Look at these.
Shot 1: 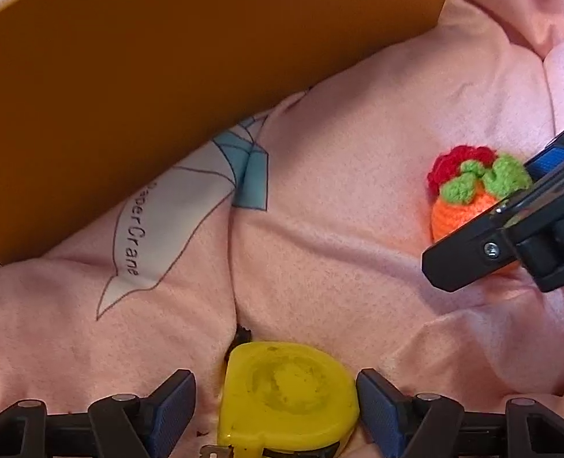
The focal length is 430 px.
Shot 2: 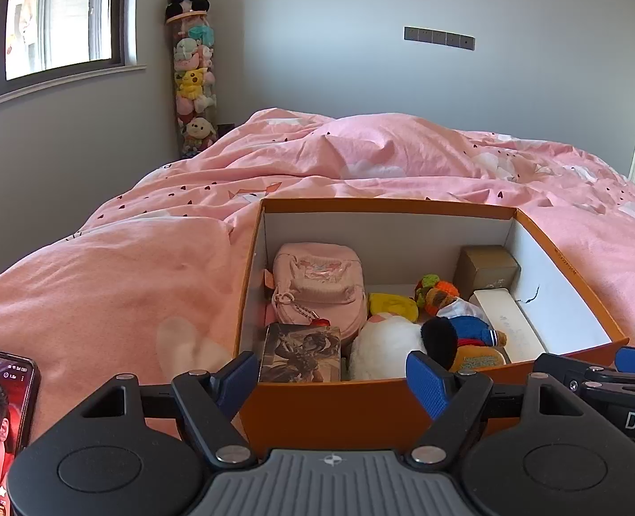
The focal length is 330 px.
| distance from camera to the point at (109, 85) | 49 in |
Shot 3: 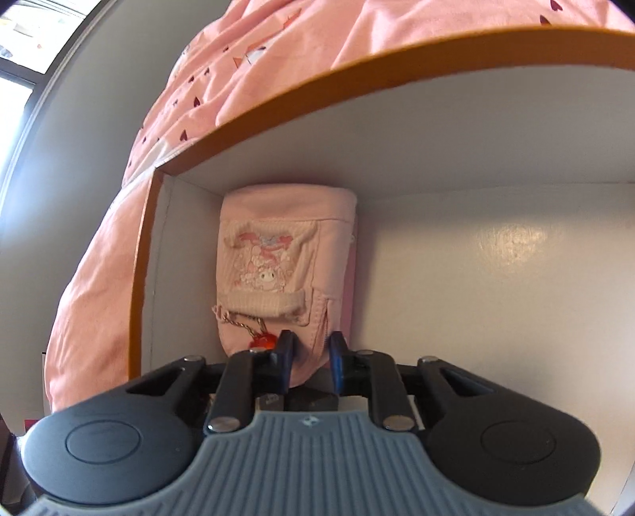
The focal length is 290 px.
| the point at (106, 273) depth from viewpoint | 9 in |
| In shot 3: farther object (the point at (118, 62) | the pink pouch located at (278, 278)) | the point at (118, 62) |
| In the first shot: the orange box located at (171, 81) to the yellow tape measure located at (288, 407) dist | 5 in |
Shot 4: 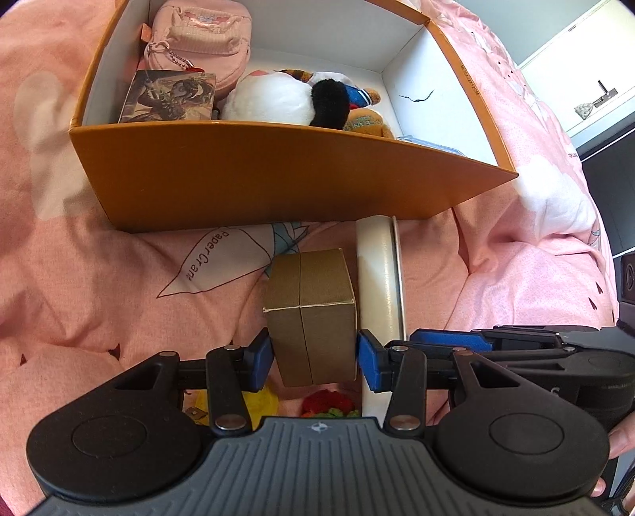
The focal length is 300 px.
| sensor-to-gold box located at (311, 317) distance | 5 in |
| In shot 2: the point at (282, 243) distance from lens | 14 in |
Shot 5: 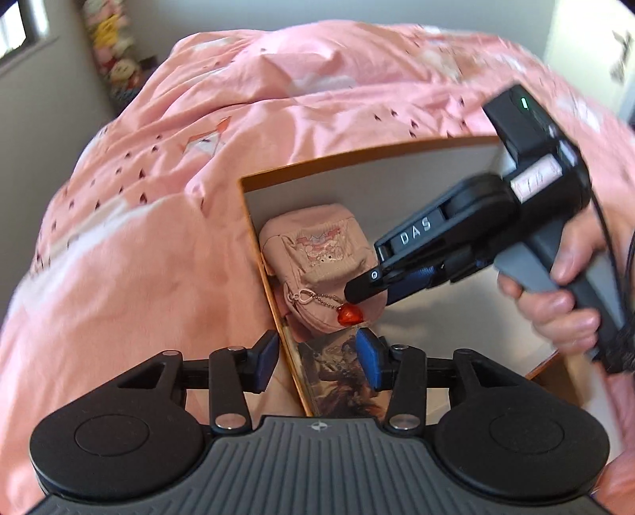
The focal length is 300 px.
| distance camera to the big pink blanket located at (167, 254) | 9 in |
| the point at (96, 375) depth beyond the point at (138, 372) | 2 in |
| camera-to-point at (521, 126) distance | 5 in |
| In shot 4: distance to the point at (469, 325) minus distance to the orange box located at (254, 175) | 4 in |
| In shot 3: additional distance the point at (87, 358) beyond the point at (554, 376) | 3 in |
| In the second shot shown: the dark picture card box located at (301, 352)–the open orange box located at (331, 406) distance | 3 in |
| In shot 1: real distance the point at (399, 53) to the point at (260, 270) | 6 in |
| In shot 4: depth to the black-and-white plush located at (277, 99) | 6 in |
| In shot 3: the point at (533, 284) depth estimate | 5 in |
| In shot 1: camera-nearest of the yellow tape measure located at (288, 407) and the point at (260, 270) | the yellow tape measure located at (288, 407) |
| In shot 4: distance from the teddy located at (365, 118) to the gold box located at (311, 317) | 6 in |
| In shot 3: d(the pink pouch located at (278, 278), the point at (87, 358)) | 8 in |
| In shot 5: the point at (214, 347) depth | 8 in |
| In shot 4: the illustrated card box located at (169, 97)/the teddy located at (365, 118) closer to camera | the illustrated card box |
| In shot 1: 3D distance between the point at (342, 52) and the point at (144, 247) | 6 in |
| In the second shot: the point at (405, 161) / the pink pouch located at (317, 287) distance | 19 in |
